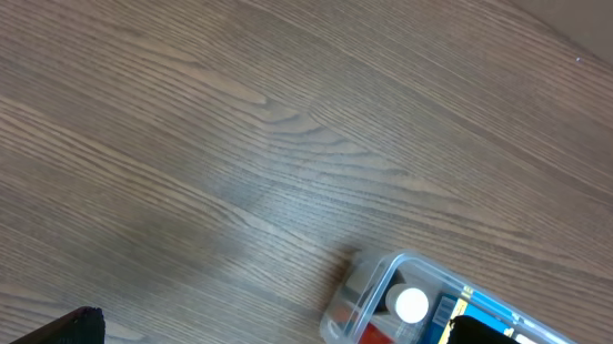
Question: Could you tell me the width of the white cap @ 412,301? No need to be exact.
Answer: Around 0.03 metres.

